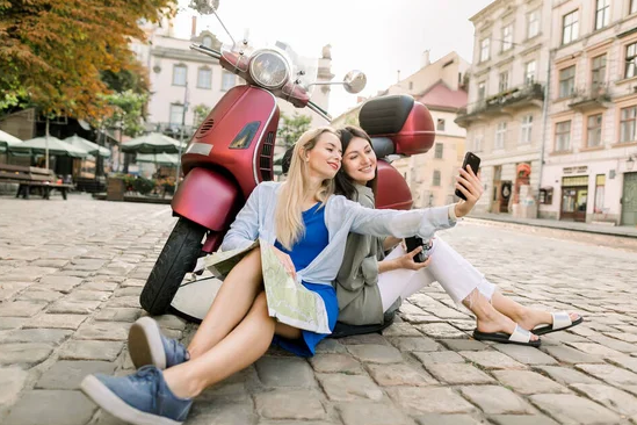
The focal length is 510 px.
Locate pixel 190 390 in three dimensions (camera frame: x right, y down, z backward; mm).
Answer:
(-359, 500, -1428)

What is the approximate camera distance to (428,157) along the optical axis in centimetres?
4223

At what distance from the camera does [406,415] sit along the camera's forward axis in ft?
5.36

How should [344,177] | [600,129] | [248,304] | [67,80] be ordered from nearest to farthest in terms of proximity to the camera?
1. [248,304]
2. [344,177]
3. [67,80]
4. [600,129]

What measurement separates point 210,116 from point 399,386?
166 centimetres

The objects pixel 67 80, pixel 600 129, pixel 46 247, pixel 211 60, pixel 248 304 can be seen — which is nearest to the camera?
pixel 248 304

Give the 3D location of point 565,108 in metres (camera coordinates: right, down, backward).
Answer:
(11.45, -4.81, -23.76)

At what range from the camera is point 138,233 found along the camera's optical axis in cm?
683

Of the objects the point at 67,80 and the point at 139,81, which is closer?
the point at 67,80

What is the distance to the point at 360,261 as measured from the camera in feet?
7.45

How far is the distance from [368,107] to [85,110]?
34.4 feet

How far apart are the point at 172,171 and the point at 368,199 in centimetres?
3487

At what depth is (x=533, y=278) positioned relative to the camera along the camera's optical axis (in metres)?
5.02

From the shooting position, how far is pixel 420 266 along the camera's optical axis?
2385 millimetres

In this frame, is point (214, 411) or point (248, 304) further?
point (248, 304)

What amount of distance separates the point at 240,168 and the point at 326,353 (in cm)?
98

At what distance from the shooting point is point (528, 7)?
2749cm

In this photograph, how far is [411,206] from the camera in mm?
3527

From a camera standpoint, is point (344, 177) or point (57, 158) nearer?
point (344, 177)

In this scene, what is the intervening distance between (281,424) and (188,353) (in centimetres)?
36

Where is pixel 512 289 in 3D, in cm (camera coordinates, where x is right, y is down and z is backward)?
(162, 65, -429)

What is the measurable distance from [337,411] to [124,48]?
10769 millimetres

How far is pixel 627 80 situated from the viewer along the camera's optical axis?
20.5 m
